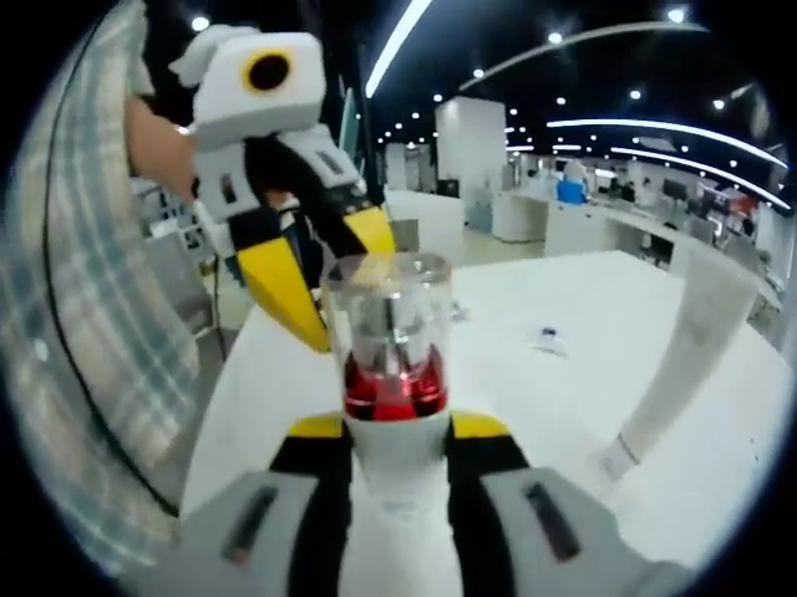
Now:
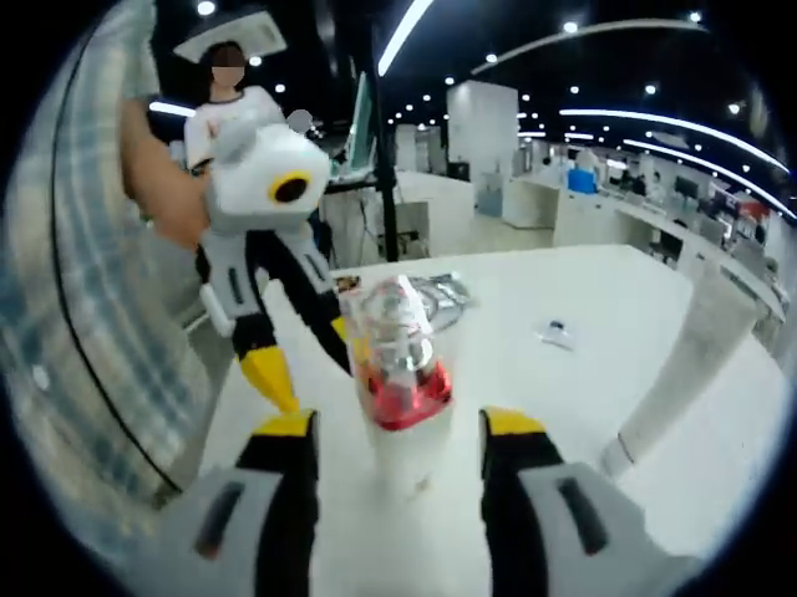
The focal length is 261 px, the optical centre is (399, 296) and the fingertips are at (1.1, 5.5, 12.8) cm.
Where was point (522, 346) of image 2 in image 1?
[514, 354]
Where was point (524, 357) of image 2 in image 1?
[517, 365]
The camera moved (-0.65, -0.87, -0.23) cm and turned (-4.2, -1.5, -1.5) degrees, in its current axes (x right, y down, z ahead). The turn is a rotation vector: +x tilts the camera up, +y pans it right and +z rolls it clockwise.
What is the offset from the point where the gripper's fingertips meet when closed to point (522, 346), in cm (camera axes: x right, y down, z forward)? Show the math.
In image 1: (514, 354)
Lens distortion: small
With the camera's turn undone = (514, 354) rotated by (4.2, 1.5, 1.5) degrees = (519, 338)
Parallax in y = 338 - 346 = -8 px, too small to triangulate
Estimated depth ~ 29.9 cm
Right of the camera ~ 15.5 cm
Down from the camera ~ 6.3 cm
From the fingertips = (right, down, depth) - fingertips = (15.5, 6.3, 29.9) - (1.1, 5.5, 12.8) = (14.4, 0.8, 17.1) cm
Would the fingertips close on that exact spot? no
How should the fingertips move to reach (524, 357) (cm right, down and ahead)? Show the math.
In image 1: (517, 365)
Lens distortion: small
With the camera's turn undone = (517, 365) rotated by (4.2, 1.5, 1.5) degrees = (522, 349)
Parallax in y = 349 - 357 = -8 px, too small to triangulate
Estimated depth ~ 28.1 cm
Right of the camera ~ 15.1 cm
Down from the camera ~ 7.3 cm
From the fingertips = (right, down, depth) - fingertips = (15.1, 7.3, 28.1) - (1.1, 5.5, 12.8) = (14.0, 1.8, 15.3) cm
Would the fingertips close on that exact spot? no
